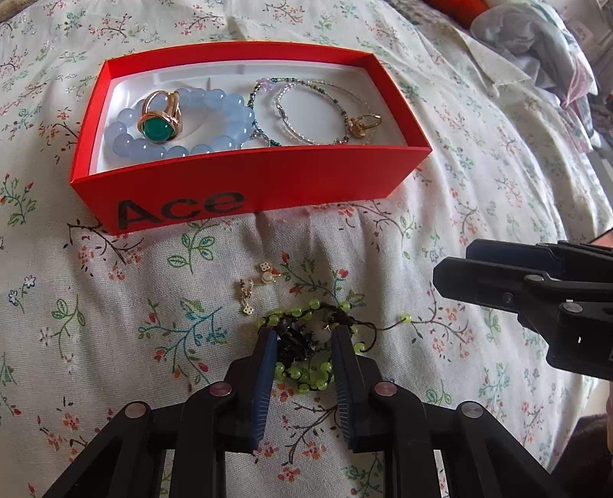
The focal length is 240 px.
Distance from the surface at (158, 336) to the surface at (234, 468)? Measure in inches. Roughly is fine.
3 in
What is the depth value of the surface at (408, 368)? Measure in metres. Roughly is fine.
0.14 m
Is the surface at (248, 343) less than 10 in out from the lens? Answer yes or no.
yes
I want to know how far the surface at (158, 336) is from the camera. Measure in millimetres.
121 mm
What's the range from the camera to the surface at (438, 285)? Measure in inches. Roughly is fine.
5 in
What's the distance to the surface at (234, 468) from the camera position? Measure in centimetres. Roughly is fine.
10 cm
